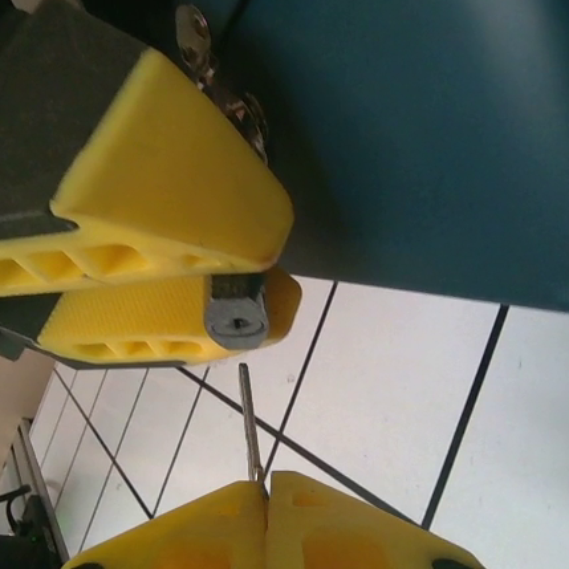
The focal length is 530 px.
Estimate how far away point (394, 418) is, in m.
0.219
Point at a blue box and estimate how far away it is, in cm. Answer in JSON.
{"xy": [464, 147], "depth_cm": 6.0}
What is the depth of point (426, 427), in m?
0.205
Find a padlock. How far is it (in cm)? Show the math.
Location: (234, 316)
Endpoints: (206, 312), (267, 312)
Apparent size = 267 - 206 = 61 px
Actual size ~ 1.2 cm
Depth = focal length * actual size / apparent size = 530 * 1.2 / 61 = 10.4 cm
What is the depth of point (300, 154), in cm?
9.8
